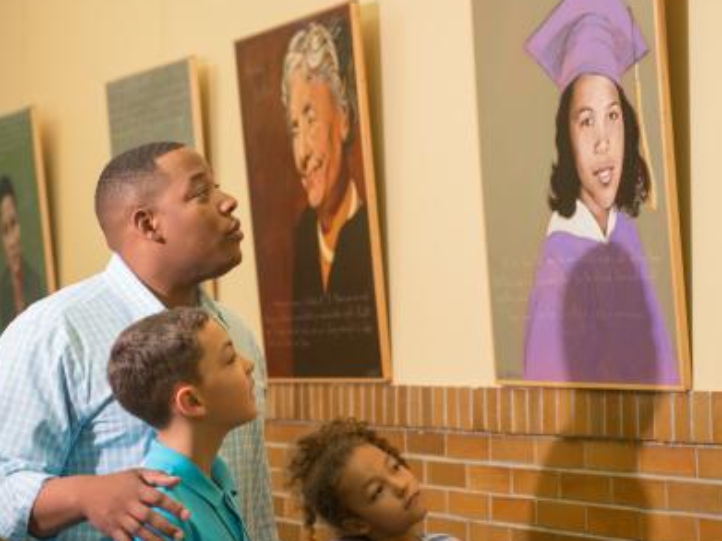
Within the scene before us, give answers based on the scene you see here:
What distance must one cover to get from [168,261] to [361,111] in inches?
58.7

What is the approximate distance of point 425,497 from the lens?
13.9 ft

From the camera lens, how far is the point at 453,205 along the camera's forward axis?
415 centimetres

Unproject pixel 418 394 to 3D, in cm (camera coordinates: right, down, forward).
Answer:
(18, 38, 425)

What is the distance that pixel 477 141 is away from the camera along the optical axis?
4025mm

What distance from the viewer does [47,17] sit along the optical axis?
6618 millimetres

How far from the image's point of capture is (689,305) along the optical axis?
3.38 metres

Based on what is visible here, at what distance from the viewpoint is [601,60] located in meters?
3.54

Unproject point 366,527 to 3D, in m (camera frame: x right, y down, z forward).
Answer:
(0.01, 0.62, 3.31)

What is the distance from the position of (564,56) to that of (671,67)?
325 mm

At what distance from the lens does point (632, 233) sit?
3462 mm

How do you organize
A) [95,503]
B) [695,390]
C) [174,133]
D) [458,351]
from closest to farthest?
1. [95,503]
2. [695,390]
3. [458,351]
4. [174,133]

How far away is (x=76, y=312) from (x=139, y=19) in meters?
3.07

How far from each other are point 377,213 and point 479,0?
818 millimetres

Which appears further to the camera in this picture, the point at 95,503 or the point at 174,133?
the point at 174,133

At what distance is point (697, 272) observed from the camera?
11.0 feet

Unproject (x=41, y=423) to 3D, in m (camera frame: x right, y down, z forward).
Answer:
(-0.67, 0.32, 2.89)

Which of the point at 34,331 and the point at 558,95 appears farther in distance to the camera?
the point at 558,95

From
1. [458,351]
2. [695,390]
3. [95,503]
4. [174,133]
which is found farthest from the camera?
[174,133]

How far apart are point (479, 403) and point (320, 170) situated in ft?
3.47

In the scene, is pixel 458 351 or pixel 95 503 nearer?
pixel 95 503

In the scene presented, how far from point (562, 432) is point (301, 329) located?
1.32 metres

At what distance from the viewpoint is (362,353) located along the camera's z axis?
14.7ft
